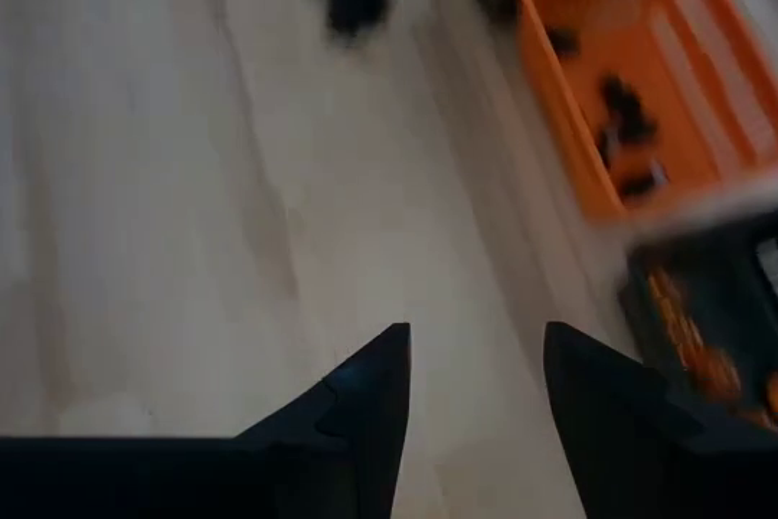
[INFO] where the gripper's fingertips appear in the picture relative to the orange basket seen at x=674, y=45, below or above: below
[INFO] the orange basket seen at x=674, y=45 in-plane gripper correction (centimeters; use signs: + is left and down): [-14.4, -8.1]
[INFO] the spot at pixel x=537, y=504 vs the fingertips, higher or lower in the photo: lower
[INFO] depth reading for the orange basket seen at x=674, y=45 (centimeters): 29.3
